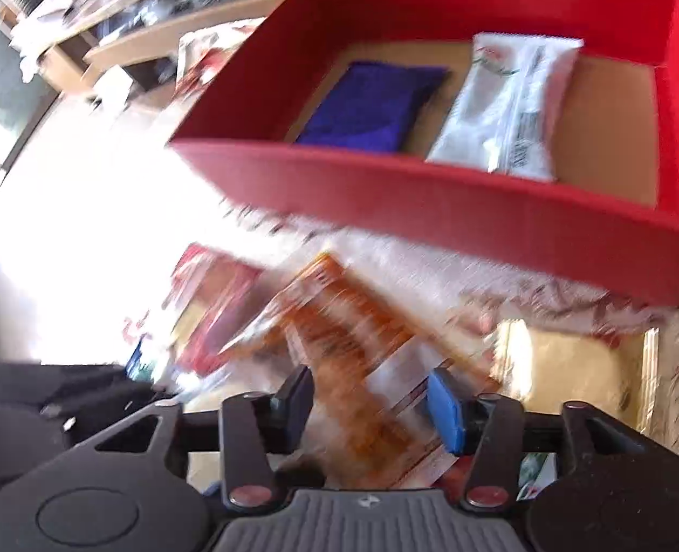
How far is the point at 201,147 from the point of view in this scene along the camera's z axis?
0.19 meters

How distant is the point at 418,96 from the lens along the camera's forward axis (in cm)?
23.0

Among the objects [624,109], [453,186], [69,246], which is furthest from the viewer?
[69,246]

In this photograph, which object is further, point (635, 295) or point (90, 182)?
point (90, 182)

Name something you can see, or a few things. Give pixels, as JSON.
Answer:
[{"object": "orange packet", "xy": [343, 341]}]

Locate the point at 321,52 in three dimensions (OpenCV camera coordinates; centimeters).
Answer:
(-1.7, -18.1, 29.0)

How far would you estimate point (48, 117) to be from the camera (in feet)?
5.89

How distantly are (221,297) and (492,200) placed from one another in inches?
5.56

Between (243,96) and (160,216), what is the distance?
0.12 meters

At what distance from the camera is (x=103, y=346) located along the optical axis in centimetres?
26.5

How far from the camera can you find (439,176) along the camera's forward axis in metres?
0.13

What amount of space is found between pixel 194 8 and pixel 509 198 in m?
0.49

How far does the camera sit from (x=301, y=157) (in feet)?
0.53

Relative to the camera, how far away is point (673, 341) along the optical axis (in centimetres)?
12.9

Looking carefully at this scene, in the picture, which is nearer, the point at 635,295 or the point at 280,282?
the point at 635,295

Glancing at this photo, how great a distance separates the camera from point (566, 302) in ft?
0.52

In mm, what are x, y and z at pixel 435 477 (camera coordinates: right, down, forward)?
(39, 83, 148)

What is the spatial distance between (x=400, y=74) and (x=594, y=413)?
236mm
